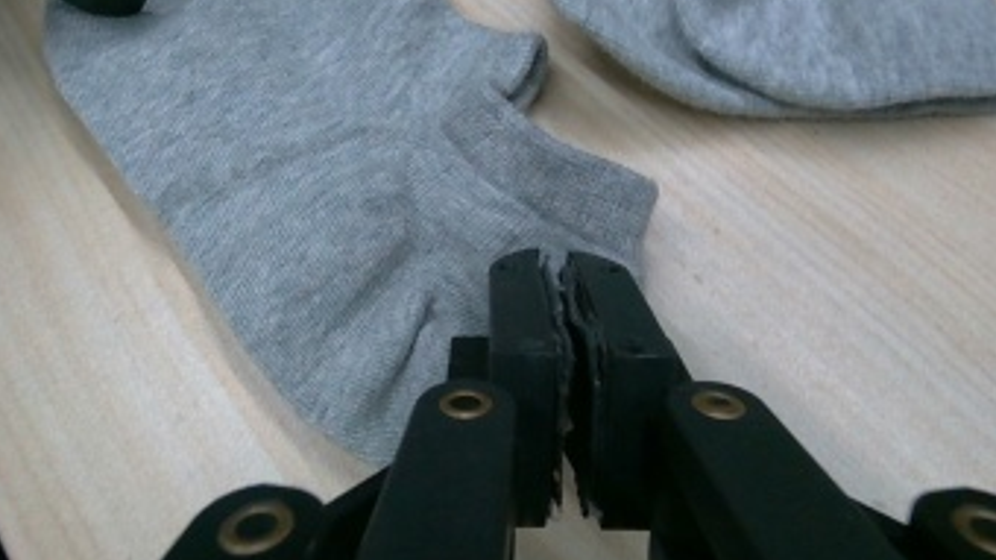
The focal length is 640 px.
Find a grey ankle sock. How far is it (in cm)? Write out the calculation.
Position in the image: (297, 104)
Endpoints: (186, 257), (483, 27)
Size in pixels = sqrt((483 - 186)^2 + (257 - 27)^2) = 376 px
True size: about 7.0 cm
Distance from the camera = focal length * true size / size in pixels = 640 * 7.0 / 376 = 11.9 cm
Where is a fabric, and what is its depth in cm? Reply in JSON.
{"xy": [774, 13], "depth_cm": 12.8}
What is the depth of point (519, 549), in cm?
10.2
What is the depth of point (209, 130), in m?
0.118
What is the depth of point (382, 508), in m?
0.054
